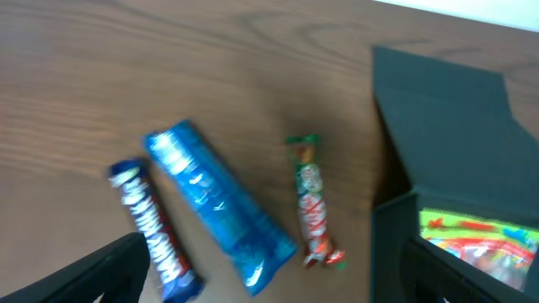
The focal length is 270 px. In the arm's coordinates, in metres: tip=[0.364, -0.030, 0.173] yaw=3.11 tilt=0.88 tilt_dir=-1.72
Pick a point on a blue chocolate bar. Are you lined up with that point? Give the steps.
Blue chocolate bar: at (258, 247)
Where the gripper would land, going straight down: (244, 263)
Error right in the picture ≈ 0.012 m
Error up in the picture ≈ 0.012 m
Picture right, in the arm's axes = (cos(yaw), sin(yaw)) = (cos(3.11), sin(3.11)) = (-1.000, 0.032)
Picture up, in the arm's axes = (-sin(yaw), cos(yaw)) = (-0.032, -1.000)
Move = error right × picture right + error up × picture up = 0.012 × (-1.000, 0.032) + 0.012 × (-0.032, -1.000) = (-0.012, -0.012) m
Goal = tip + move = (0.364, -0.030) + (-0.012, -0.012) = (0.352, -0.042) m
Distance to move = √((-0.012)² + (-0.012)²) = 0.017 m
Lined up (within 0.02 m)? 0.017 < 0.02, so yes
